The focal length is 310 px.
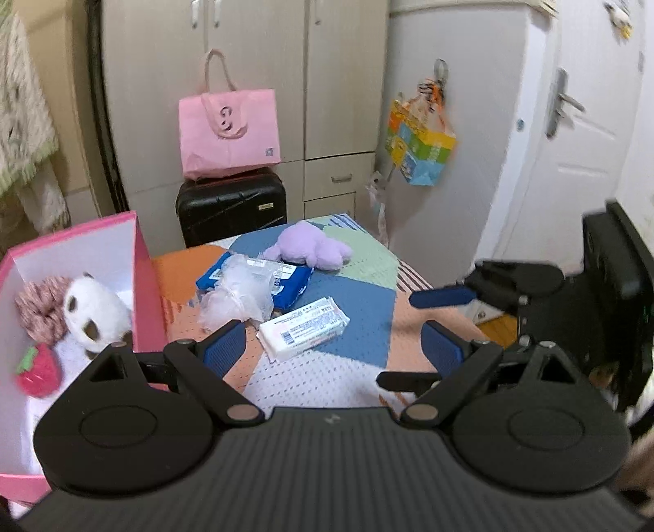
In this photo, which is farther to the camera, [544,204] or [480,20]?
[544,204]

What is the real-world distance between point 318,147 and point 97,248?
990mm

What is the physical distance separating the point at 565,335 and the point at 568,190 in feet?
3.37

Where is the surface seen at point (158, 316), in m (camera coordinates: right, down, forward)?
(-0.179, 0.068, 0.278)

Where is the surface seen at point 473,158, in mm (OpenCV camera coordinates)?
(425, -277, 808)

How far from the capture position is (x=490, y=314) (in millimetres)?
1191

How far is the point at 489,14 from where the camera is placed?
1.850 feet

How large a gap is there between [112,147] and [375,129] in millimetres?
1061

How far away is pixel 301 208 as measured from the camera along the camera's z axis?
1.28 metres

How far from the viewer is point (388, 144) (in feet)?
3.44

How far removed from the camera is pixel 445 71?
0.81 m

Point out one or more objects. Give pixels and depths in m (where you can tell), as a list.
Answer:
- red strawberry toy [39,370]
- pink box [143,287]
- black suitcase [231,209]: 0.889 m
- blue pack [292,282]: 0.355 m
- purple plush [309,246]: 0.397 m
- pink tote bag [229,131]: 0.854 m

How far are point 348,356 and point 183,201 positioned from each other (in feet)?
2.50

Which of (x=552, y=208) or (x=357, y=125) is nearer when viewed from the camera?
(x=552, y=208)

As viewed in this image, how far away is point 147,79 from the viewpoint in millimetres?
724

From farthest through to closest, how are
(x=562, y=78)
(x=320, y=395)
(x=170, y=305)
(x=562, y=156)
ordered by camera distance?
(x=562, y=156) > (x=562, y=78) > (x=170, y=305) > (x=320, y=395)

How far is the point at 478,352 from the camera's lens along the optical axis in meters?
0.09

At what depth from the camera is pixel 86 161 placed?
839mm
